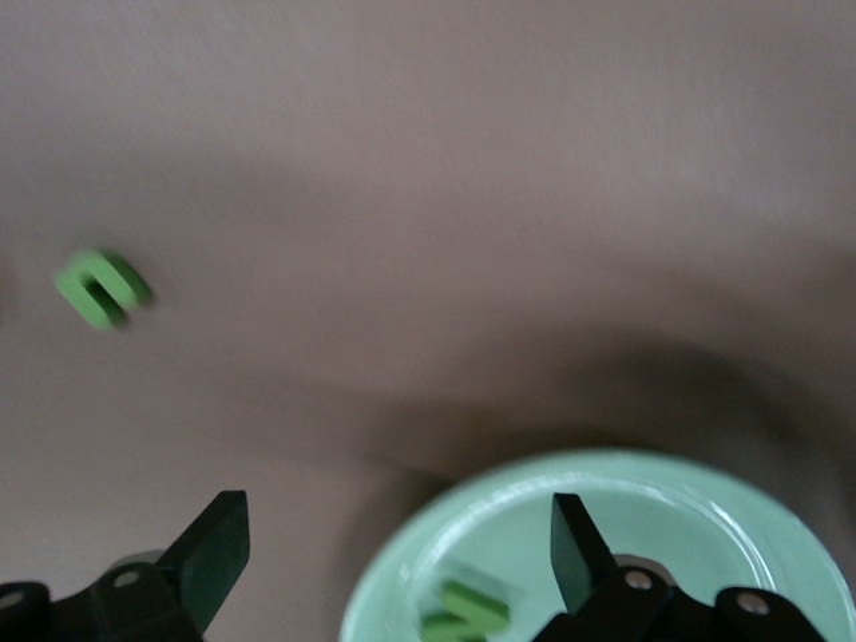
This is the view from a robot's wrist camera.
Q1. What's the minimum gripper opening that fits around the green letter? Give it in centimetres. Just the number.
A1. 2.6

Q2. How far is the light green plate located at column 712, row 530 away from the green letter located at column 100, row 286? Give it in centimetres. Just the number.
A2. 25.7

